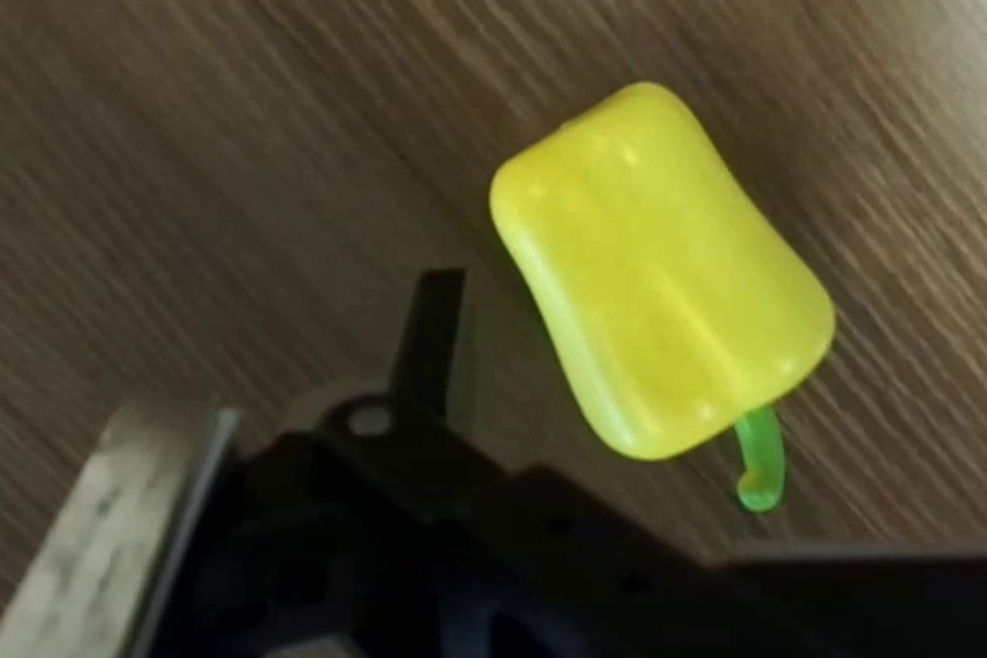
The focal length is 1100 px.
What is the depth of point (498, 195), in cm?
18.2
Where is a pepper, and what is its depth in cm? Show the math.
Location: (664, 281)
Edge pixels: (569, 382), (783, 239)
Size in the image = √((783 - 569)² + (382 - 239)²) = 257 px
Actual size ≈ 4.3 cm
Depth = focal length × actual size / size in the image = 1100 × 4.3 / 257 = 18.4 cm
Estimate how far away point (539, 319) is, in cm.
21.8
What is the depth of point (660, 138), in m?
0.180
